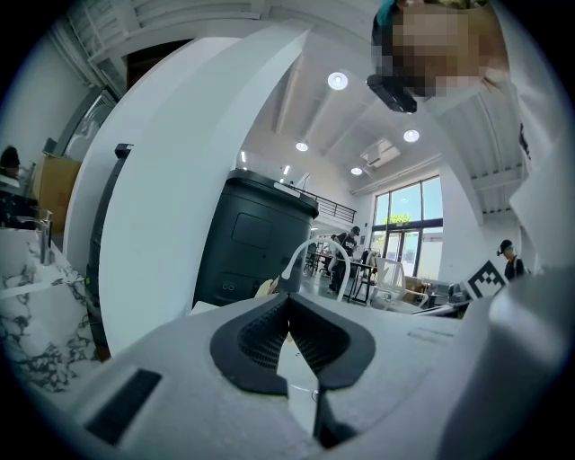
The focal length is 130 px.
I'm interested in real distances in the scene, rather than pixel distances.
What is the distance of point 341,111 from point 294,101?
5.874 feet

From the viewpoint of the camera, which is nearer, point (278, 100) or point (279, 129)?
point (278, 100)

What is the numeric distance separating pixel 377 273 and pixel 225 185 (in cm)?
156.4

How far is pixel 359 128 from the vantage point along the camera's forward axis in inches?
163.19

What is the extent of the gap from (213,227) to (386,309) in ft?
4.744

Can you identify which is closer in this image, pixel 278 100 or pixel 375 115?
pixel 375 115

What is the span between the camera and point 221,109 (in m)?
0.253

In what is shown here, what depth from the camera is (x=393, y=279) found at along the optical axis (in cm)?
123.8

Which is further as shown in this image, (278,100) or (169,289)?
(278,100)

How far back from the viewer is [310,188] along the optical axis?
238.83 inches

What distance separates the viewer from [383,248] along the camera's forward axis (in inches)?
198.46

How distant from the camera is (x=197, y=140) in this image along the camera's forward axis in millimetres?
239

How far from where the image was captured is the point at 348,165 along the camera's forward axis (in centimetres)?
604.7

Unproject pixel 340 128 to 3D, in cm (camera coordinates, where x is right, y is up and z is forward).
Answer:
(208.7, 385.6, 443.7)

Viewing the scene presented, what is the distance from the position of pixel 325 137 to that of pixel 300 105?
5.464 ft

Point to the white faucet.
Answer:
(347,269)

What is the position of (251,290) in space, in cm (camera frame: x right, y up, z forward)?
(-16.0, -28.4, 55.2)

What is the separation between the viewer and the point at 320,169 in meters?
6.048
